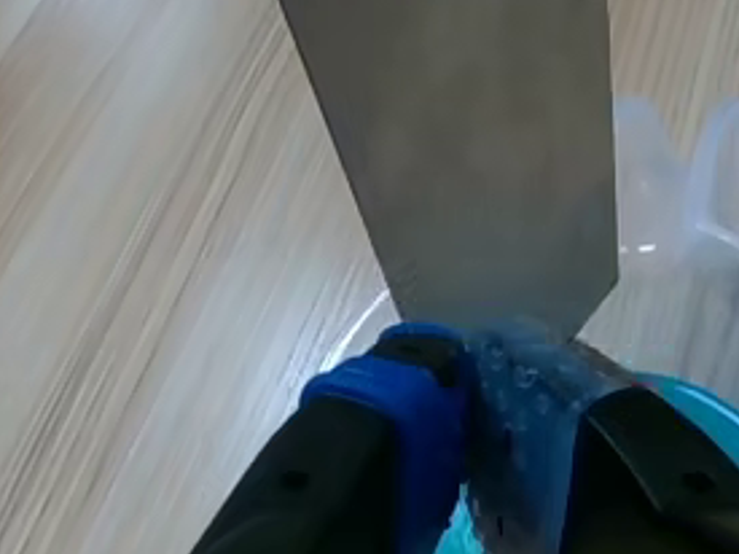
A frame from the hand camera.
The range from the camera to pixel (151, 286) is 35 centimetres.
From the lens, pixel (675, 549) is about 8 centimetres away.
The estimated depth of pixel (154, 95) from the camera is 41 centimetres.
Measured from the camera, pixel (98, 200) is 39 centimetres away.
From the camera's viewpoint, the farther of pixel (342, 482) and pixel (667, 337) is pixel (667, 337).
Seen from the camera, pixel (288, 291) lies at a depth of 33 centimetres.
